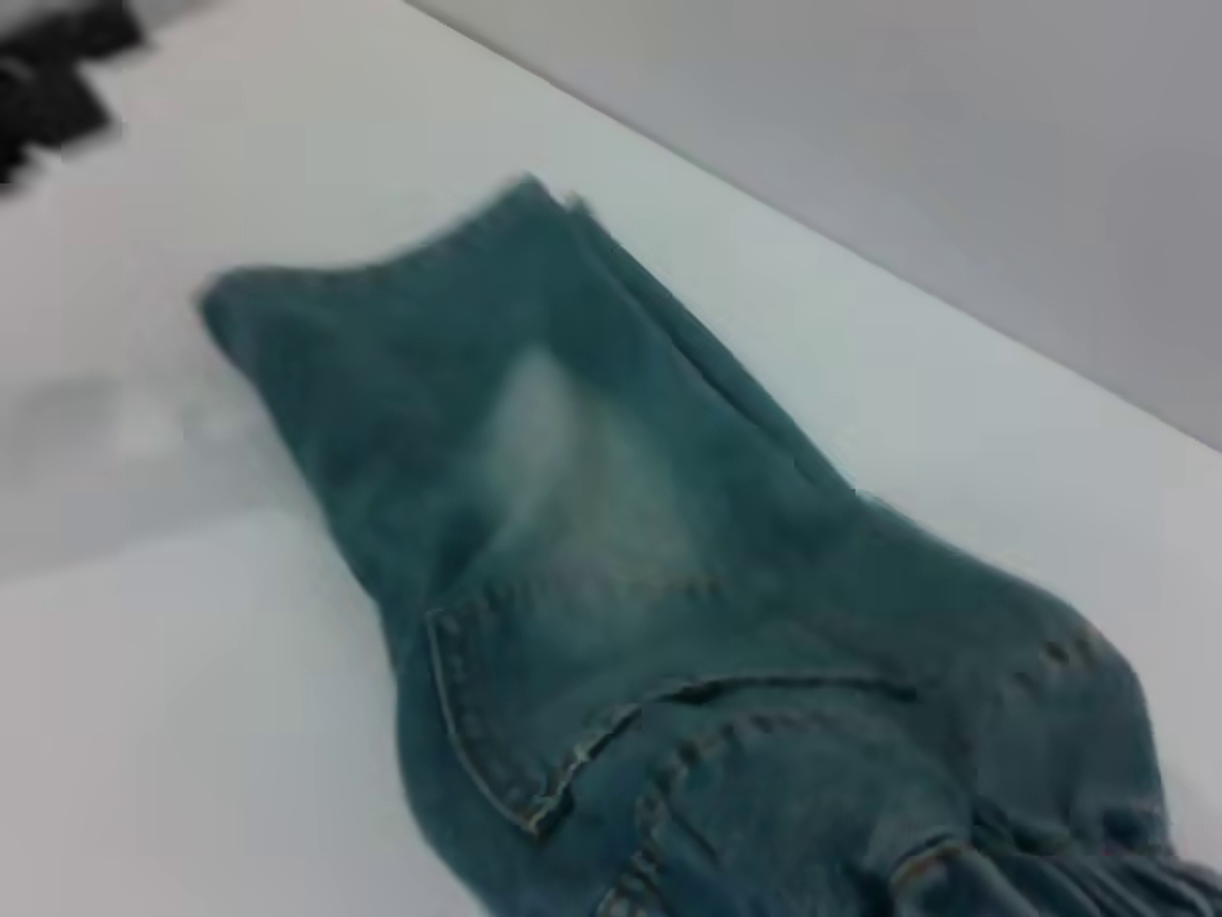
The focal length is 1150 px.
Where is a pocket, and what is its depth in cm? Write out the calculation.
Location: (548, 667)
Endpoints: (452, 736), (785, 607)
Apparent span = √((785 − 452)² + (736 − 607)²) = 357 px
Real span ≈ 11.5 cm
Depth = focal length × real span / apparent span = 1150 × 11.5 / 357 = 37.0 cm
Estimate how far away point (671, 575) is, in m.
0.40
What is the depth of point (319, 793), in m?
0.36
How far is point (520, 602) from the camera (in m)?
0.39
